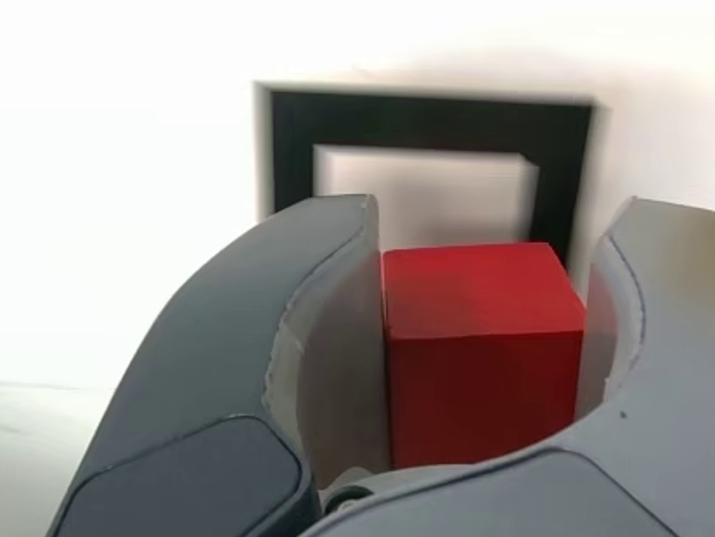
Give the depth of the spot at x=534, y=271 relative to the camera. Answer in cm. 14.6 cm.
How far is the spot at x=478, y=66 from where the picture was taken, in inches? 7.4 in.
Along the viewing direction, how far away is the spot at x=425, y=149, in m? 0.199 m.
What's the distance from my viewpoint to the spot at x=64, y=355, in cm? 24.0 cm.
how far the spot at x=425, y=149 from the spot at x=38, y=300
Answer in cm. 14.0 cm.
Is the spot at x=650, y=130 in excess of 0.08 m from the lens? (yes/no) Yes.
